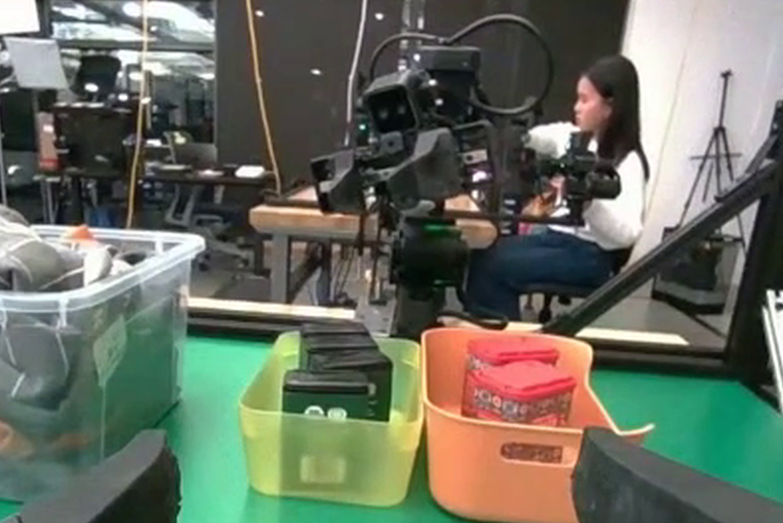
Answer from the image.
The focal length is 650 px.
(1) I'm the arm. In my wrist camera, how far is the orange tray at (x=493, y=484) above or below where I'm pointing in centimetres? Count up as positive.
Solution: -16.6
(2) Operator check: the orange tray left or right of TCP?
Solution: right
